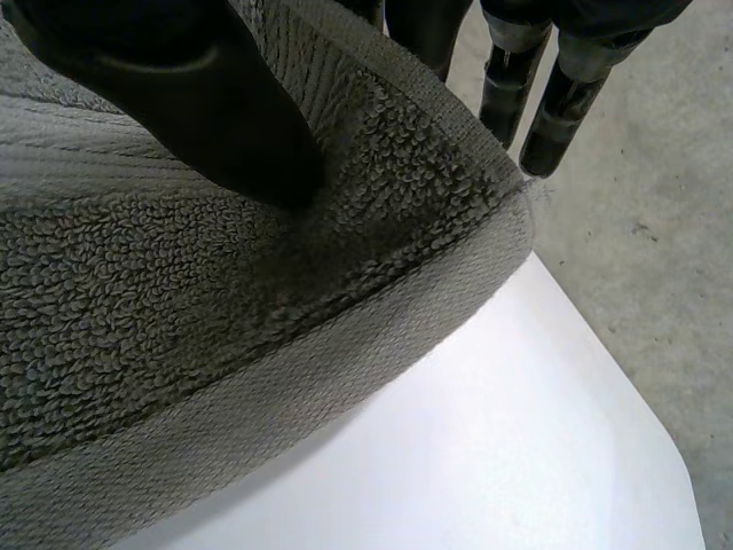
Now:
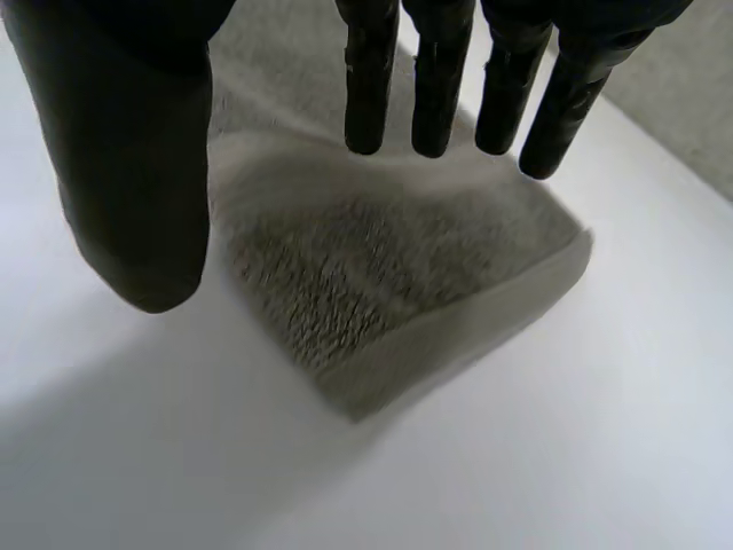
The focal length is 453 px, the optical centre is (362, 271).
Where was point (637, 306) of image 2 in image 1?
[457, 441]
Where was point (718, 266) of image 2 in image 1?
[561, 394]
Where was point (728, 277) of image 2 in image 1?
[569, 409]
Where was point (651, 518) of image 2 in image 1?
out of view
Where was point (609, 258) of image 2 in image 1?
[438, 372]
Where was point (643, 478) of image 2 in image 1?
out of view
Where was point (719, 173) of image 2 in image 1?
[580, 288]
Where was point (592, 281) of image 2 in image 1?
[407, 401]
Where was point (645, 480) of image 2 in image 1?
out of view
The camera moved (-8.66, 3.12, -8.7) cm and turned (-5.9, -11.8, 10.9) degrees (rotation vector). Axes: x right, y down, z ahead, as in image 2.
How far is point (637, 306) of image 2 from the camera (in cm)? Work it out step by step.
Same point in image 1: (457, 441)
Lens distortion: small
Corrected for the turn = (457, 441) rotated by (5.9, 11.8, -10.9) degrees = (583, 369)
Disparity in y = 369 − 306 = 63 px
Pixels from centre = 369 − 271 = 98 px
Depth = (focal length × move down − pixels from centre × move ahead) / disparity = (453 × 3.12 − 98 × (-8.7)) / 63 = (1413.36 − (-852.6)) / 63 = 2265.96 / 63 = 36.0 cm
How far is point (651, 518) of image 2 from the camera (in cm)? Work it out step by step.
Same point in image 1: out of view, so can't triangulate
Estimated depth ≈ 27.2 cm
